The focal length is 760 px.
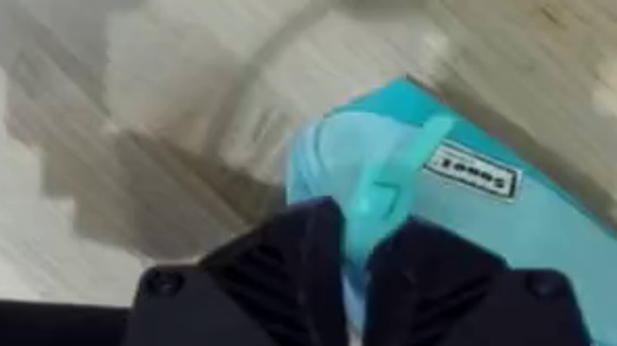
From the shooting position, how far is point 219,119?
0.32 meters

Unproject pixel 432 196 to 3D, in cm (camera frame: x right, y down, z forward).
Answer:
(3.6, 0.7, 22.1)

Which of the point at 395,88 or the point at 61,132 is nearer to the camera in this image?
the point at 395,88

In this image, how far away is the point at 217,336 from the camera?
0.503ft

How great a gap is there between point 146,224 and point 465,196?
15.8cm

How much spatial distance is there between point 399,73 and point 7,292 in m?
0.20

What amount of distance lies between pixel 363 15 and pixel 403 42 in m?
0.02

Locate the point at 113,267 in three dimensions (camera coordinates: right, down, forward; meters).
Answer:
(-0.084, 0.041, 0.336)

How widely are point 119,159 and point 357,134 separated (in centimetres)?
14.1

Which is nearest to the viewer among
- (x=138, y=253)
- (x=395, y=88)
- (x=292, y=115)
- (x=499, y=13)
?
(x=395, y=88)

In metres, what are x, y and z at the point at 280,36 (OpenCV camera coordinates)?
(-0.011, -0.055, 0.307)

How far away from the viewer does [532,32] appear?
290mm

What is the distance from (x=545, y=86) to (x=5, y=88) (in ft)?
0.73

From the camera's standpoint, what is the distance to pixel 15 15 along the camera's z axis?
12.76 inches

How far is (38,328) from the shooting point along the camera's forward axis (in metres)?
0.17

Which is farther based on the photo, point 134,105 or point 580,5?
point 134,105

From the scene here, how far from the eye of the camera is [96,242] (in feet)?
1.10

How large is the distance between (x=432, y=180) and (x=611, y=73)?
0.11 m

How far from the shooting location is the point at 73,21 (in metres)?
0.32

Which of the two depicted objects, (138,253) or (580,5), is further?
(138,253)

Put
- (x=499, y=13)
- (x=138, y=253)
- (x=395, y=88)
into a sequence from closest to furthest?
1. (x=395, y=88)
2. (x=499, y=13)
3. (x=138, y=253)

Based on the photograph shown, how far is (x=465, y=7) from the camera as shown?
29.3 centimetres

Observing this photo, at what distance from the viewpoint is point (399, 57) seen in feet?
0.99
